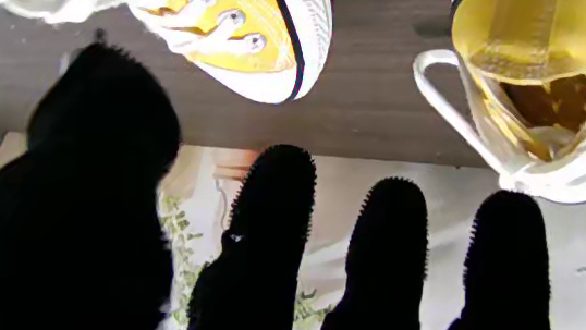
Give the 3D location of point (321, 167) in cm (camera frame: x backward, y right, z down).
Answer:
(-54.2, 2.7, 0.1)

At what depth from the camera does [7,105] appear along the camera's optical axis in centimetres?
66.0

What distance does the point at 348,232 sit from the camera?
50.9cm

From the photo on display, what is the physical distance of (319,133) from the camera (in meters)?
0.517

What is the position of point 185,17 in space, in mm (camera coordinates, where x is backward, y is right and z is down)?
(-227, -41, -57)

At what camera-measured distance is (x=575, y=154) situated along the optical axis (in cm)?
21.7

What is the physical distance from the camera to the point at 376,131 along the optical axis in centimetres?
47.5

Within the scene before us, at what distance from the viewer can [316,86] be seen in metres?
0.424

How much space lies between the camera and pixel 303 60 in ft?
0.876

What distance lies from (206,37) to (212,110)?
288mm

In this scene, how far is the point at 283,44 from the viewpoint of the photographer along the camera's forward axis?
0.253m

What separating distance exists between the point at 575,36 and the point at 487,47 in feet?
0.087

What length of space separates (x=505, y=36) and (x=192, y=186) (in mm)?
441

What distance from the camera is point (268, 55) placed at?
0.851 feet

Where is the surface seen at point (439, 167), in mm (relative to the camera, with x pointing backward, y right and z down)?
(-494, 123, 1)

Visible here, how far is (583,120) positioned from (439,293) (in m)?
0.277
